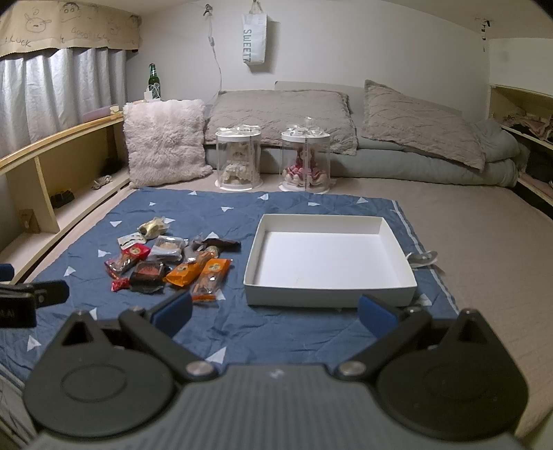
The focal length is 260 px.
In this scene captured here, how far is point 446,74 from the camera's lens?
107.0cm

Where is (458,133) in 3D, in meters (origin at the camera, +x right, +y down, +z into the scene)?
(0.920, -0.525, 0.992)

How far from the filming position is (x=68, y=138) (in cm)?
57.1

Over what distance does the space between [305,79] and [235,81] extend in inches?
15.40

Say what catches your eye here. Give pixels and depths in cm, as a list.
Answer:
- snacks (173,260): 56.0 cm

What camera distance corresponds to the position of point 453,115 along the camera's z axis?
3.531ft

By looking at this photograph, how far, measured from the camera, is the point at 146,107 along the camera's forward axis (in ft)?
2.84

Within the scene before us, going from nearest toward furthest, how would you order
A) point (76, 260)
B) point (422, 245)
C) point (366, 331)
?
point (366, 331) → point (76, 260) → point (422, 245)

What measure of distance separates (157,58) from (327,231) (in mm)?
1470

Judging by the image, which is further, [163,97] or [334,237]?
[163,97]

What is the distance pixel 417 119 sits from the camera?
103.4 cm

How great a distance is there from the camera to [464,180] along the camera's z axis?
1035 mm

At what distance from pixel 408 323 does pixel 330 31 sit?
1.53 meters

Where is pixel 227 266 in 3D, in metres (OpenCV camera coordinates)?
(-0.108, 0.064, 0.544)

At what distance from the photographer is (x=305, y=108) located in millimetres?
1130

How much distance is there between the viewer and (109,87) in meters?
0.99

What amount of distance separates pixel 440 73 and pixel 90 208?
1899 mm

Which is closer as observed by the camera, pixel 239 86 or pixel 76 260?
pixel 76 260
